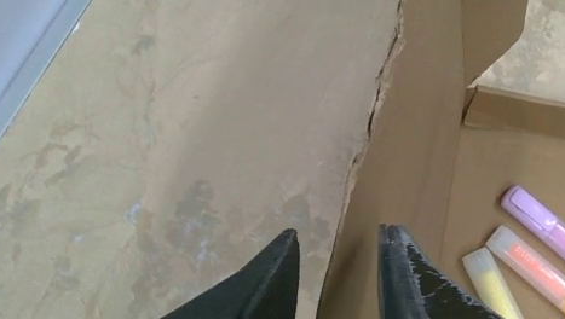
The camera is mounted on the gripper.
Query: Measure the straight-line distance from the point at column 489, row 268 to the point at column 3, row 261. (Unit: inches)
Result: around 15.4 in
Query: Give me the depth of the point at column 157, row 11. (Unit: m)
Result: around 0.523 m
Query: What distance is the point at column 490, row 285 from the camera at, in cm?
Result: around 38.5 cm
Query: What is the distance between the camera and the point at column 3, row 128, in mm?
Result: around 505 mm
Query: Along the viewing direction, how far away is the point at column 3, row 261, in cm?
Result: around 46.1 cm
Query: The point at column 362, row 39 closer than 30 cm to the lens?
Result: no
